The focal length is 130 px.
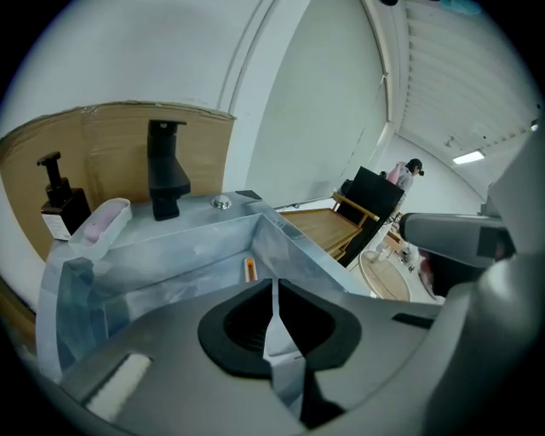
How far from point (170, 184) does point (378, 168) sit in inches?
177.85

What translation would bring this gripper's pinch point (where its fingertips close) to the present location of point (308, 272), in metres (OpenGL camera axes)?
(0.062, -0.059, -0.135)

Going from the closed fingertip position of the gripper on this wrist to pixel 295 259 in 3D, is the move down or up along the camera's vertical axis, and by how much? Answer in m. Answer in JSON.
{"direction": "down", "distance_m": 0.037}

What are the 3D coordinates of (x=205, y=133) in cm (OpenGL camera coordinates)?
(-15.2, 18.7, -23.6)

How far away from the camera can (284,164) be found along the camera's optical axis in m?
0.807

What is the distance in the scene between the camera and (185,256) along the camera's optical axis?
22.6cm

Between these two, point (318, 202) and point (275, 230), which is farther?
point (318, 202)

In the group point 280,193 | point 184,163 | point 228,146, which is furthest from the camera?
point 280,193

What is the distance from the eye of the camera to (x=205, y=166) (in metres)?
0.282

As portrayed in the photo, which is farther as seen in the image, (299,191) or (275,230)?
(299,191)

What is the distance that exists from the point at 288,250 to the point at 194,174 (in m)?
0.284

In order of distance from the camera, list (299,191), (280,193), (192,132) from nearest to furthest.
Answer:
(192,132)
(280,193)
(299,191)

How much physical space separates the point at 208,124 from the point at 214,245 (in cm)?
27.0

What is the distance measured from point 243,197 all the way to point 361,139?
6.999 feet

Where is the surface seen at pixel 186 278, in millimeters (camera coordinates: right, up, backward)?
(-199, -140, -242)

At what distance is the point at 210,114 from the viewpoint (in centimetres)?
21.8

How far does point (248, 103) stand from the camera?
259mm

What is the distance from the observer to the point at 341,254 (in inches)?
34.76

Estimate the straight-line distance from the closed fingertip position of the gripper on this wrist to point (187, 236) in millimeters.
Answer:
193

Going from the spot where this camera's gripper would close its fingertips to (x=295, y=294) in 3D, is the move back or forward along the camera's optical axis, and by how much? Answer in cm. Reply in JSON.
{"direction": "back", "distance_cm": 2.9}

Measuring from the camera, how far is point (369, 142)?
191.5cm

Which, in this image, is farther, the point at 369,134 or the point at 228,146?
the point at 369,134

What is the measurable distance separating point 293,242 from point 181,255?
0.230 metres

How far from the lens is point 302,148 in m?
0.825

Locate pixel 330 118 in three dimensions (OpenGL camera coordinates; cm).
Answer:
(44.5, 77.4, -81.7)

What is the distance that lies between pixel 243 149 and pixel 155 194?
0.303m

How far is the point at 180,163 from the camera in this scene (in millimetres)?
236
